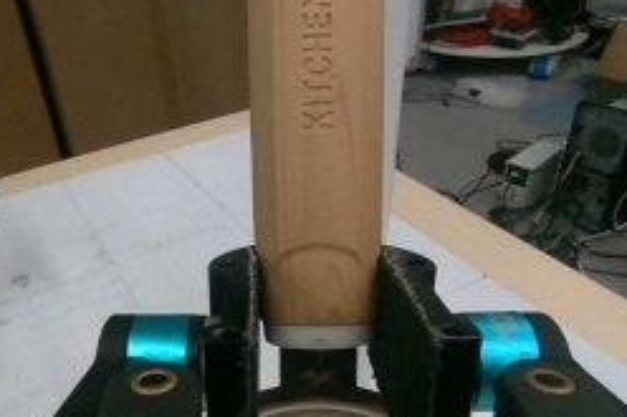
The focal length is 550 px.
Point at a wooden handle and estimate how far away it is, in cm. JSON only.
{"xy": [314, 6], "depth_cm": 9.0}
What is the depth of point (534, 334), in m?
0.078
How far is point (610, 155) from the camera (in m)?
1.418
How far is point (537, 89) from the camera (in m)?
2.434
